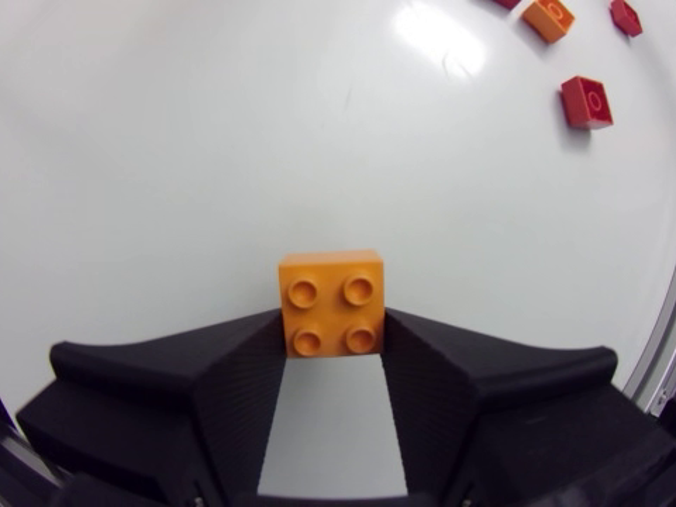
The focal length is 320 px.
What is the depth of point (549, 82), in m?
0.165
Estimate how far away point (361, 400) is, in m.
0.156
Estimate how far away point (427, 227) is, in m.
0.158
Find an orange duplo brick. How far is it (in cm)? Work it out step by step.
Pixel: (333, 280)
Edge pixels: (282, 307), (382, 301)
Size in pixels = sqrt((382 - 282)^2 + (307 - 301)^2) = 100 px
Physical size ≈ 3.2 cm
Distance = focal length * physical size / size in pixels = 320 * 3.2 / 100 = 10.2 cm
